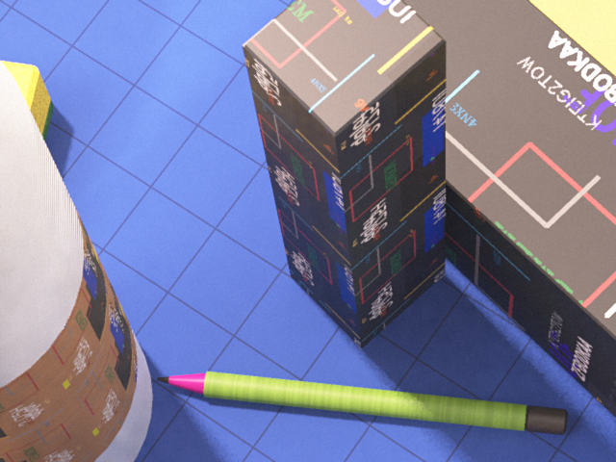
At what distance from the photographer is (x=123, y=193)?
0.786 meters

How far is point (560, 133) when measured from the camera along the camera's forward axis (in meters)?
0.701

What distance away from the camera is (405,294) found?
0.747 meters

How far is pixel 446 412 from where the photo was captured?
74.0cm

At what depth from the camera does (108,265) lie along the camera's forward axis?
77.6 centimetres

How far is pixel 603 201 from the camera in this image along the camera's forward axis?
2.268 feet

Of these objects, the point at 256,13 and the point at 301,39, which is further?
the point at 256,13

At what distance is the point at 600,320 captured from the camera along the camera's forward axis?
0.677 metres

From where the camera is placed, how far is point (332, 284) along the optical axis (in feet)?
2.353

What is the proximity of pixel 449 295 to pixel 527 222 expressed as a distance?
0.081 m

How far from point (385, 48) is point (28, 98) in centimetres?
22.3

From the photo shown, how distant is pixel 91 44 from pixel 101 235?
7.9cm

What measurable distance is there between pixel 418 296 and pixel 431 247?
0.133 ft

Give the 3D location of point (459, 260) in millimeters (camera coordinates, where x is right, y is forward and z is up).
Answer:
(55, 755, -11)

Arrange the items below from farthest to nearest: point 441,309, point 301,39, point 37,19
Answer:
point 37,19, point 441,309, point 301,39

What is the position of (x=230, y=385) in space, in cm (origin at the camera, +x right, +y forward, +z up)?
(-2.8, 74.8, -5.5)

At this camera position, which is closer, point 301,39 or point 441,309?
point 301,39
